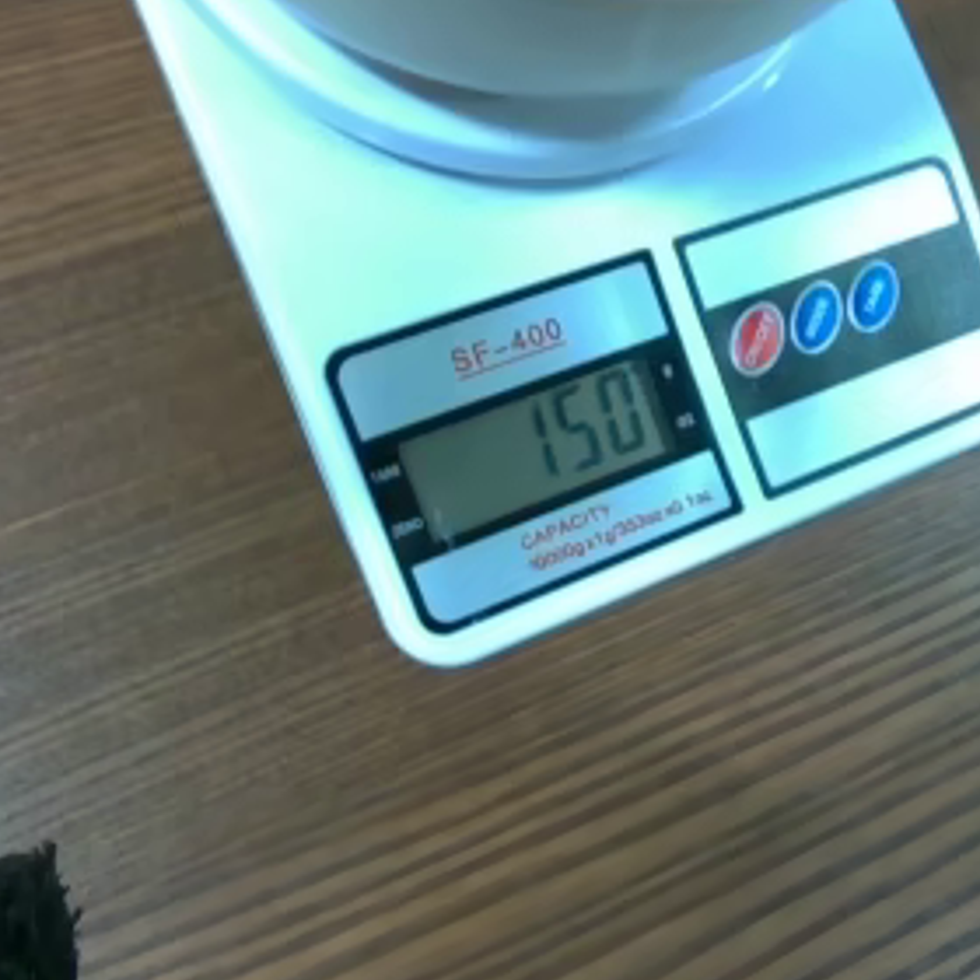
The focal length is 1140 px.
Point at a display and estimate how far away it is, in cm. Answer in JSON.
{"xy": [565, 435], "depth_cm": 21.8}
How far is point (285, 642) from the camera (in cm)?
21.6
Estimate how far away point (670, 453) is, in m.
0.225
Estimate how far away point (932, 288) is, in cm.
24.4
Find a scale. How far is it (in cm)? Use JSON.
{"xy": [642, 323], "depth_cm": 22.4}
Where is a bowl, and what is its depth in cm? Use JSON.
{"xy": [509, 26], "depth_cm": 15.4}
